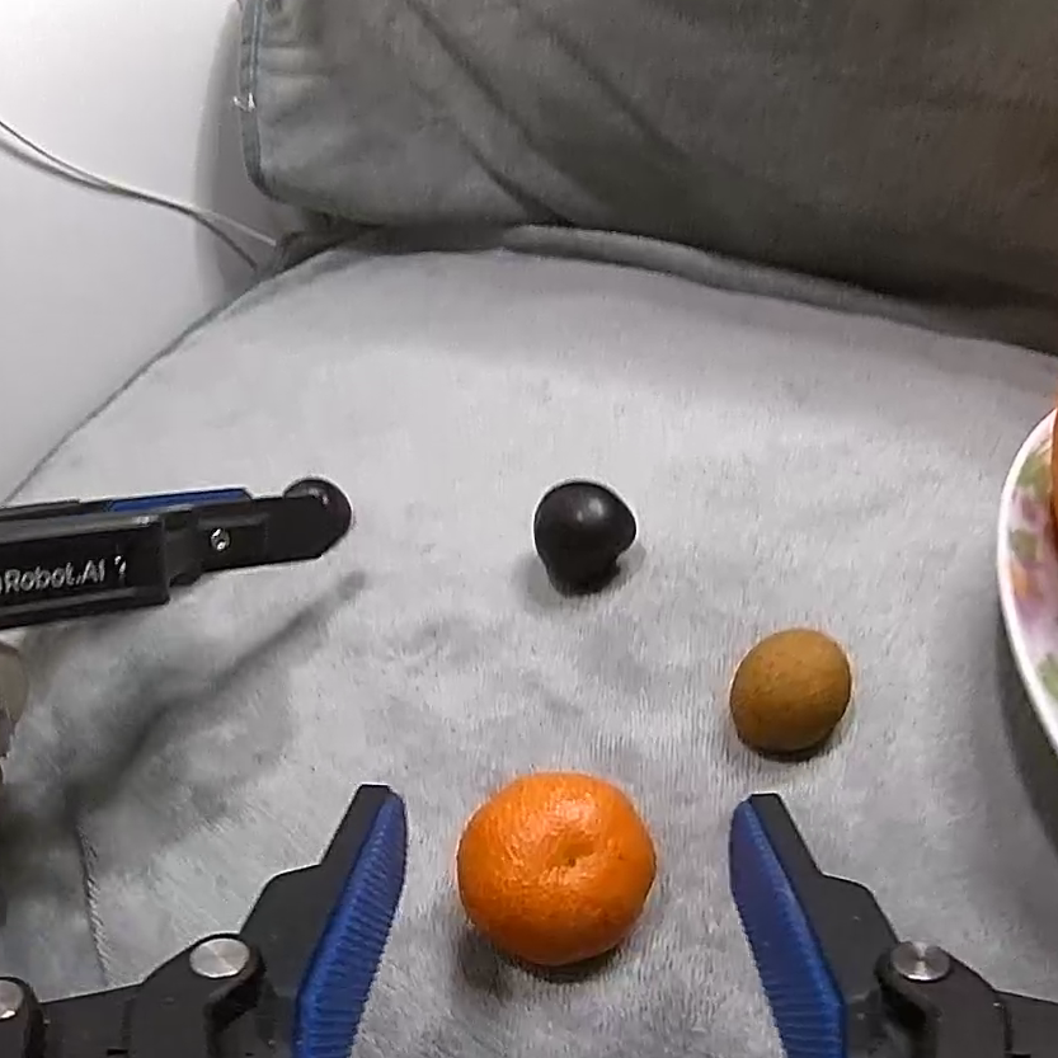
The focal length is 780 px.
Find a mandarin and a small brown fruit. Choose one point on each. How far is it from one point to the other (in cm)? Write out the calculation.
Mandarin: pixel (559, 866), depth ≈ 13.3 cm
Small brown fruit: pixel (791, 689), depth ≈ 15.7 cm
Gap in the image plane ≈ 5.6 cm
Depth gap = 15.7 - 13.3 = 2.4 cm
Total distance = √(gap in the image plane² + depth gap²) = √(5.6² + 2.4²) = 6.1 cm
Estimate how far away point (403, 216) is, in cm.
38.3
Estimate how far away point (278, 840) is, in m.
0.179
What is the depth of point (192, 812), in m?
0.189
